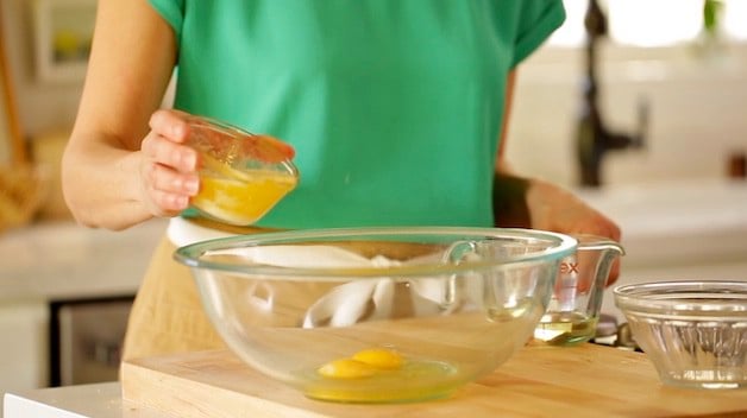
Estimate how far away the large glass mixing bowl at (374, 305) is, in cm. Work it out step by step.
Opposite edges: (174, 252), (573, 252)
Physical size ≈ 25.6 cm
Size in the image = 573 − 174 = 399 px
Focal length ≈ 2130 px
Distance from the camera = focal length × physical size / size in the image = 2130 × 25.6 / 399 = 136.7 cm
